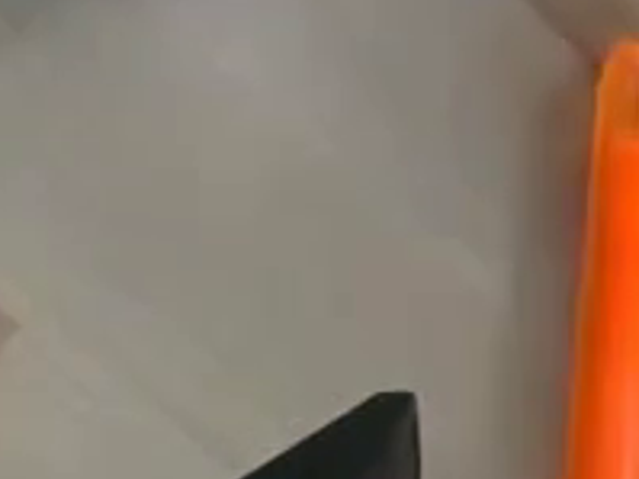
[INFO] direct distance the short orange plastic marker at (621, 355)–the surface at (605, 49): 39 mm.
[INFO] the surface at (605, 49) distance to camera: 127 mm.
[INFO] front-most of the surface at (319, 397), the short orange plastic marker at (621, 355): The short orange plastic marker at (621, 355).
[INFO] depth of the surface at (463, 406): 147 mm.
[INFO] real distance the surface at (505, 374) to the surface at (219, 36): 59 mm.
[INFO] sensor-to-surface at (380, 242) distance: 143 mm.
[INFO] the surface at (219, 36) z-depth: 142 mm.
[INFO] real distance the surface at (463, 406) to the surface at (319, 397): 21 mm.
